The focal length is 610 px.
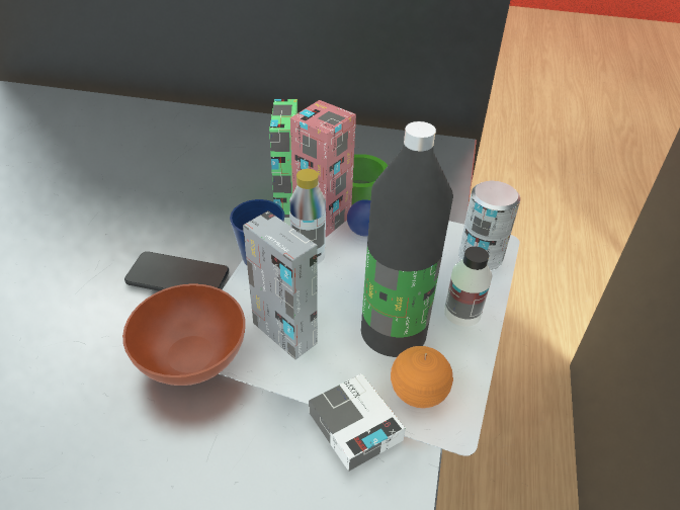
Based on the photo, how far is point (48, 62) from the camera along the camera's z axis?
1.318 meters

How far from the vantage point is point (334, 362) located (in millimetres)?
786

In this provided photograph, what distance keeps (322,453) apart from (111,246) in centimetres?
48.2

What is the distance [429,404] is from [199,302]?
12.89 inches

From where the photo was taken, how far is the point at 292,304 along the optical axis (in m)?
0.714

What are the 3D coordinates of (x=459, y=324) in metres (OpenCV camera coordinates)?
(0.161, 0.094, 0.837)

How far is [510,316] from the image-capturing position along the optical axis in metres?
1.681

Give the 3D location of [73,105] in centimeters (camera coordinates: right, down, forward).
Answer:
(-56.5, -31.7, 125.8)

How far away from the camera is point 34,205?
1008mm

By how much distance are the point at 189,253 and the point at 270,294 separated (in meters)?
0.242

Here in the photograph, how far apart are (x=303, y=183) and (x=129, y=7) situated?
654mm

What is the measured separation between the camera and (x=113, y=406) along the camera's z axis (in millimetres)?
727

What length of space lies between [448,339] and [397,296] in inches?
5.58

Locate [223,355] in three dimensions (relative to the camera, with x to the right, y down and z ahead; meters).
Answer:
(-0.151, 0.130, 0.777)

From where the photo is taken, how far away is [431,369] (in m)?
0.702

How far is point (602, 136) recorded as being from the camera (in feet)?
7.760

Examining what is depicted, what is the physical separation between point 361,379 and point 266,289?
0.159 m

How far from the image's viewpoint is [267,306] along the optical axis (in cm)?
76.8
